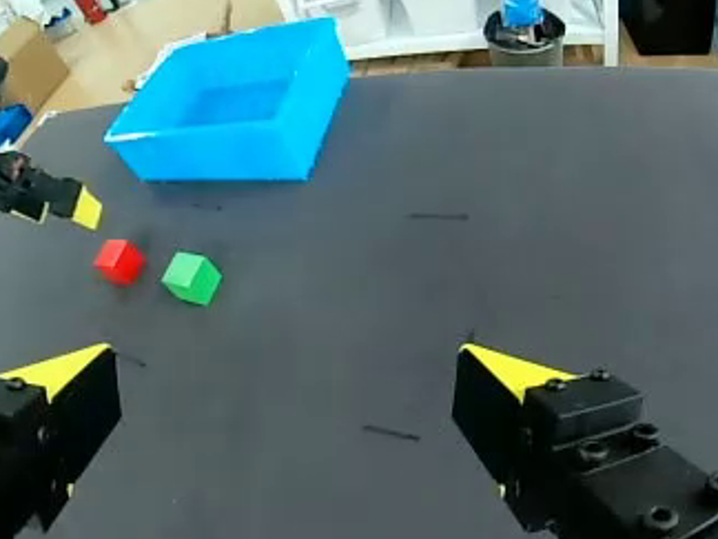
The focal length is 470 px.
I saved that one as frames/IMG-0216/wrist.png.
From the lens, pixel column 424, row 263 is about 33 centimetres away.
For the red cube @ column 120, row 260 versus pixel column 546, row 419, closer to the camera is pixel column 546, row 419.
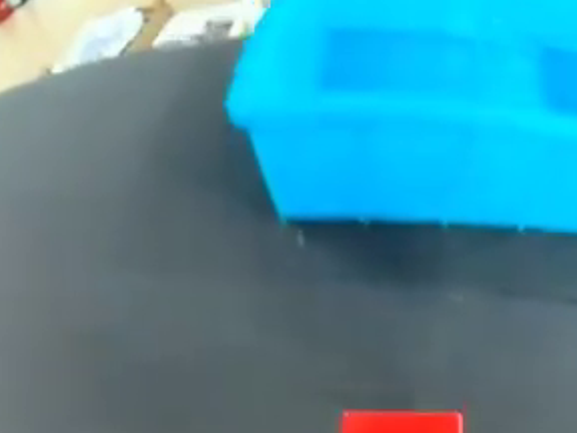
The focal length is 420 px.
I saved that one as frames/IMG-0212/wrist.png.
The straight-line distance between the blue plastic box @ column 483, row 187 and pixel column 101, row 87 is 28 centimetres.
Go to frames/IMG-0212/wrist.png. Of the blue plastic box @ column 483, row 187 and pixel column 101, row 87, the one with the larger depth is pixel column 101, row 87.
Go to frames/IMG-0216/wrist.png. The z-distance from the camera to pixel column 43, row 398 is 7 centimetres.
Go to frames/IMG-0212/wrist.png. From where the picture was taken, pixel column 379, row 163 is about 15 centimetres away.
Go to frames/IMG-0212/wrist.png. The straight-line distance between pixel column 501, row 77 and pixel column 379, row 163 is 14 centimetres.
